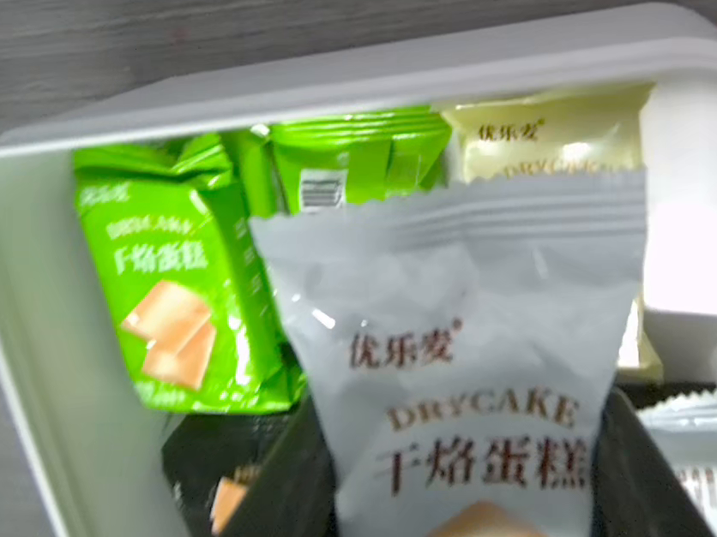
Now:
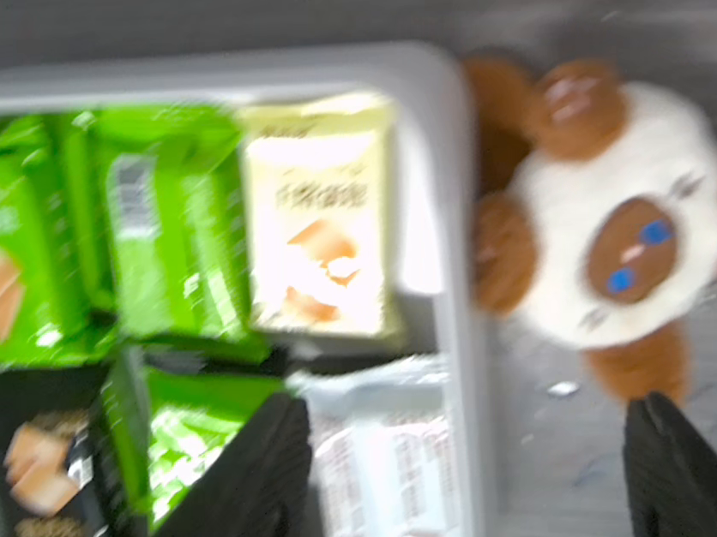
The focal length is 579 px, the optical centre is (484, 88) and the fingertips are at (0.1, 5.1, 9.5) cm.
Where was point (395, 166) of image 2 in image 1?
[645, 160]
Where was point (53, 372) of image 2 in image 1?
[249, 418]
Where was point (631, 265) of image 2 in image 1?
out of view
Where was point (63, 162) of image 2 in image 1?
[244, 181]
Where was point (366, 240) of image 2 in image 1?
[618, 254]
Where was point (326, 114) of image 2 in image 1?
[557, 102]
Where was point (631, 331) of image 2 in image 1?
out of view
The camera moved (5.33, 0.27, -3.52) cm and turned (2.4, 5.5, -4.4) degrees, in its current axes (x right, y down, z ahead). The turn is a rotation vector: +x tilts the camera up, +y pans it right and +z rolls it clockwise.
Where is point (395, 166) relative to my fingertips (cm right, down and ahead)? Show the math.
Same point in image 1: (645, 160)
Lens distortion: small
Without the rotation = (645, 160) rotated by (-2.4, -5.5, 4.4) degrees = (581, 193)
Shift in x = 581 - 395 = 186 px
Pixels from centre = 581 - 484 = 97 px
Depth = (focal length * move right - pixels from centre * move ahead) / shift = (579 * 5.33 - 97 * (-3.52)) / 186 = (3086.07 - (-341.44)) / 186 = 3427.51 / 186 = 18.4 cm
Right of the camera ~ -2.8 cm
Down from the camera ~ 2.3 cm
From the fingertips = (right, down, depth) - fingertips = (-2.8, 2.3, 18.4) - (0.1, 5.1, 9.5) = (-2.9, -2.8, 8.9) cm
Between the fingers? no
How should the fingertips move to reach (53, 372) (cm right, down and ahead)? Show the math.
Same point in image 1: (249, 418)
Lens distortion: small
Without the rotation = (249, 418) rotated by (-2.4, -5.5, 4.4) degrees = (146, 445)
Shift in x = 146 - 53 = 93 px
Pixels from centre = 146 - 484 = -338 px
Depth = (focal length * move right - pixels from centre * move ahead) / shift = (579 * 5.33 - (-338) * (-3.52)) / 93 = (3086.07 - 1189.76) / 93 = 1896.31 / 93 = 20.4 cm
Right of the camera ~ -15.2 cm
Down from the camera ~ 9.3 cm
From the fingertips = (right, down, depth) - fingertips = (-15.2, 9.3, 20.4) - (0.1, 5.1, 9.5) = (-15.3, 4.2, 10.9) cm
Between the fingers? no
